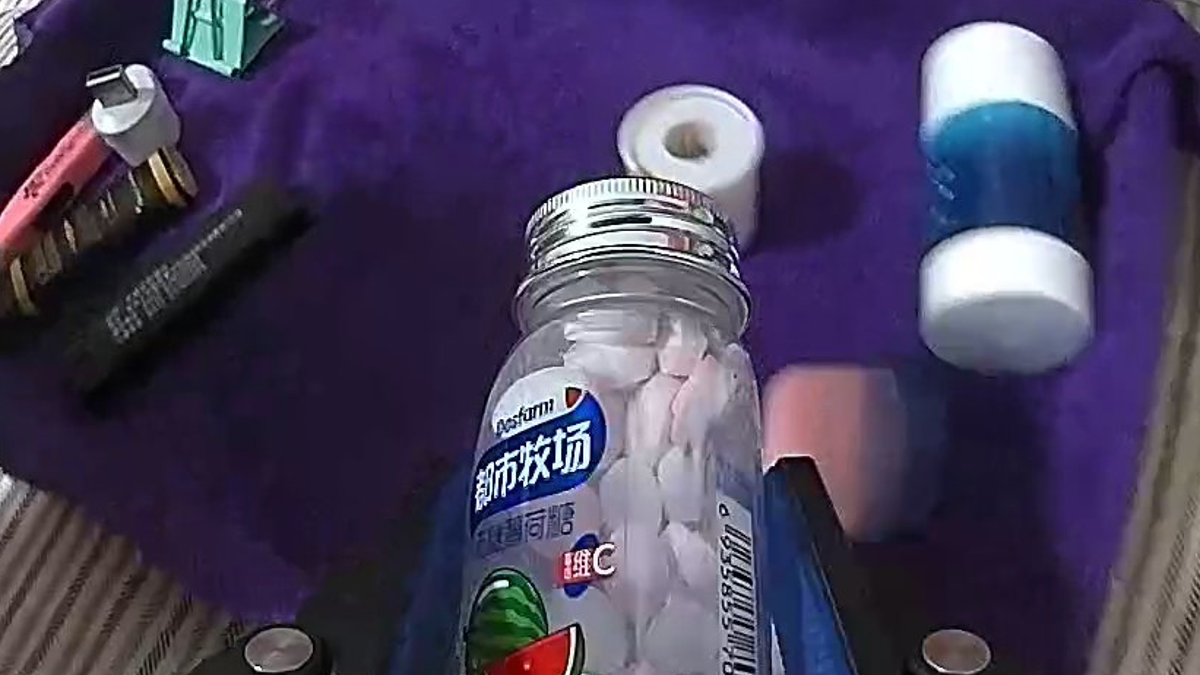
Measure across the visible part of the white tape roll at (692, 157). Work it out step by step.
Actual size ≈ 3.3 cm
Edge pixels: (635, 104), (759, 184)
Size in the image = √((759 - 635)² + (184 - 104)²) = 148 px
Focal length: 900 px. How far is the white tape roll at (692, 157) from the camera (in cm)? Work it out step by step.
Distance = focal length · actual size / size in the image = 900 · 3.3 / 148 = 20.1 cm
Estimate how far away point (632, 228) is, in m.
0.119
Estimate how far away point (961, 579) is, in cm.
15.7
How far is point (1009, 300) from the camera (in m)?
0.159
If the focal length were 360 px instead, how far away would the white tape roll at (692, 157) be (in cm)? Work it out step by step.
Distance = focal length · actual size / size in the image = 360 · 3.3 / 148 = 8.0 cm
